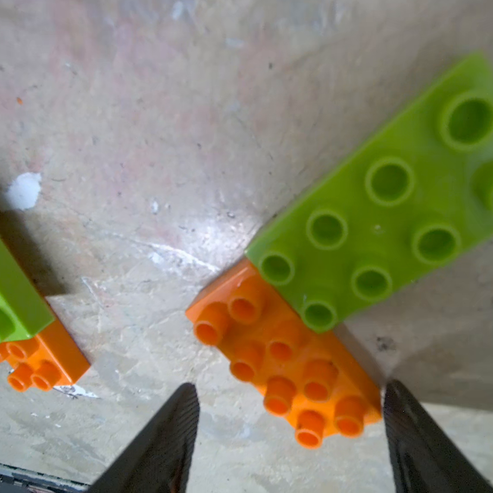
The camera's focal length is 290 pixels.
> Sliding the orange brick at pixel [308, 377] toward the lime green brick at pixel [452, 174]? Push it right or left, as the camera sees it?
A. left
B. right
B. right
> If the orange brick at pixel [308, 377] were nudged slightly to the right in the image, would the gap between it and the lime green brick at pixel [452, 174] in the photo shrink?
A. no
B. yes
B. yes
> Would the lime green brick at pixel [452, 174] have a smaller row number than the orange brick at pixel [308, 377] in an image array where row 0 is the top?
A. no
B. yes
B. yes
